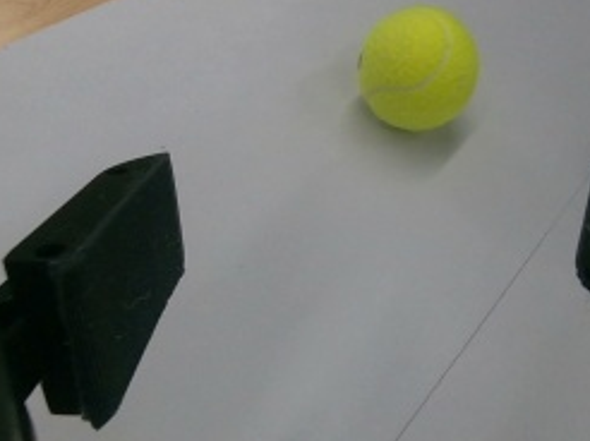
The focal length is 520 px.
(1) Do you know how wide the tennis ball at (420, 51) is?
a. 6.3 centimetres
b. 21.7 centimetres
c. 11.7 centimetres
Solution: a
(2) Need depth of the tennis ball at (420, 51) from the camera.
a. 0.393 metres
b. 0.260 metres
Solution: b
